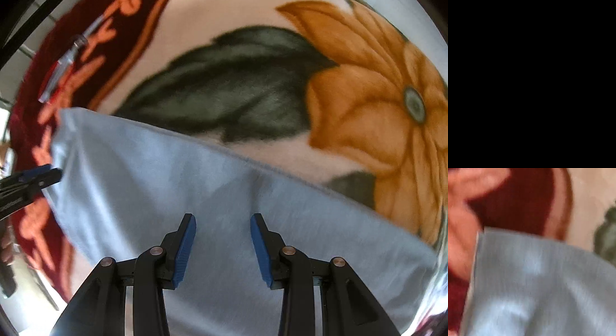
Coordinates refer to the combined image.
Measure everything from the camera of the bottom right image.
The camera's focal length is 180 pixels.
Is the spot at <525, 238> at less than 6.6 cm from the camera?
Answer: nope
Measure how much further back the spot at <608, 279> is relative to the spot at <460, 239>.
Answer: 4.4 cm
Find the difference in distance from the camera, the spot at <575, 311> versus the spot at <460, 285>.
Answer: 2.7 cm
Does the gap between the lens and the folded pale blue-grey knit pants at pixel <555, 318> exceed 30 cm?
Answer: nope
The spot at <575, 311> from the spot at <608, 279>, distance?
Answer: 5.7 cm
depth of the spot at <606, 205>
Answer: 24.8 cm
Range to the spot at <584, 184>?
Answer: 24.2 cm
